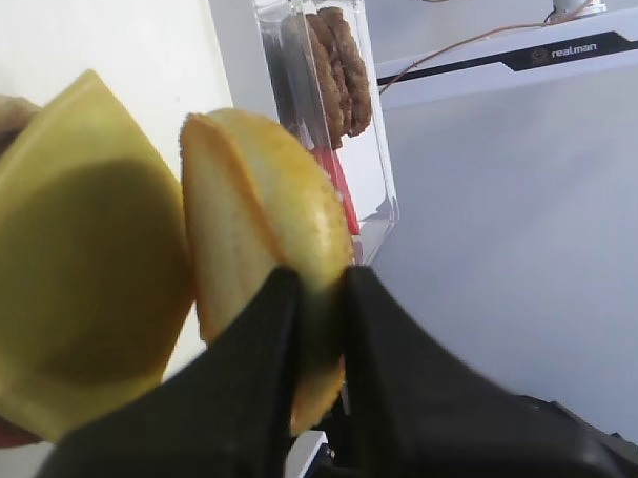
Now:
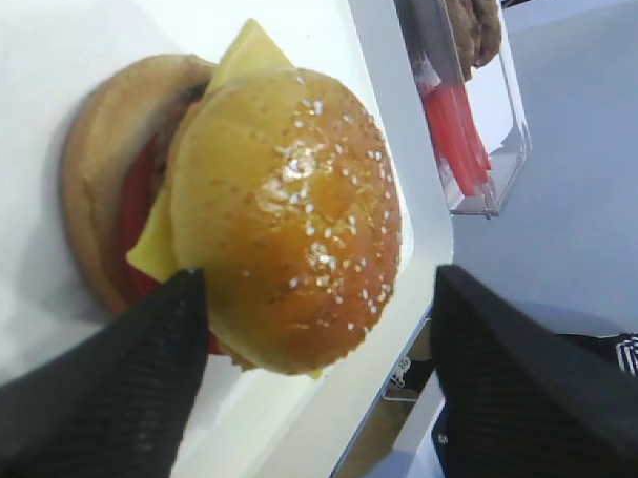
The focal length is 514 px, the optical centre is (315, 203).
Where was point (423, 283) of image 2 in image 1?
hidden
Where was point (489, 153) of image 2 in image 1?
[360, 219]
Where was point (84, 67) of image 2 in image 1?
out of view
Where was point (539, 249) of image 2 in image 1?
[418, 308]
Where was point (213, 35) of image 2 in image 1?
[58, 78]
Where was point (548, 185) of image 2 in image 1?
[427, 247]
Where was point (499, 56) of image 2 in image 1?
[373, 127]
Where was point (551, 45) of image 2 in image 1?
[433, 120]
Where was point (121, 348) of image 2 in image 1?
on the gripper
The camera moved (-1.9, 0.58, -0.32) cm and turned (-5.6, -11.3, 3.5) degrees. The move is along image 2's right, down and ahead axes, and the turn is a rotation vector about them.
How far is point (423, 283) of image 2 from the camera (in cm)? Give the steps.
Same point in image 1: hidden, so can't triangulate
Depth ~ 30.9 cm
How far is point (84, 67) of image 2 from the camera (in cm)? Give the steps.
Same point in image 1: out of view, so can't triangulate
Depth ~ 15.8 cm
